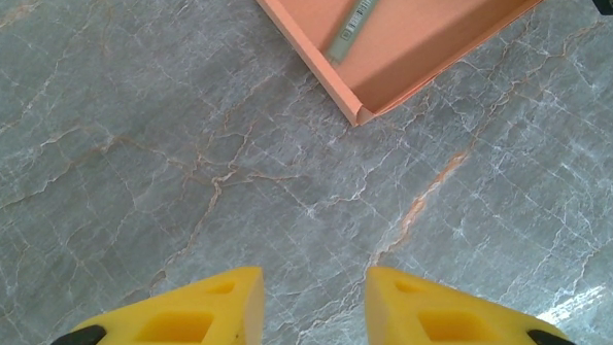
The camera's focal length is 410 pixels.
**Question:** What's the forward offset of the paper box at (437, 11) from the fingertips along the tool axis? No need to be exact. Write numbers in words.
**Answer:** seventeen centimetres

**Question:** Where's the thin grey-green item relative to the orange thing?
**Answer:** The grey-green item is inside the orange open box.

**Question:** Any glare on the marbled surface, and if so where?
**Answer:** Yes, a bright patch at bottom right

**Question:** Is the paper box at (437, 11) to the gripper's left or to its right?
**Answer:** right

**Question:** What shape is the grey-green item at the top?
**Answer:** Long, thin strip

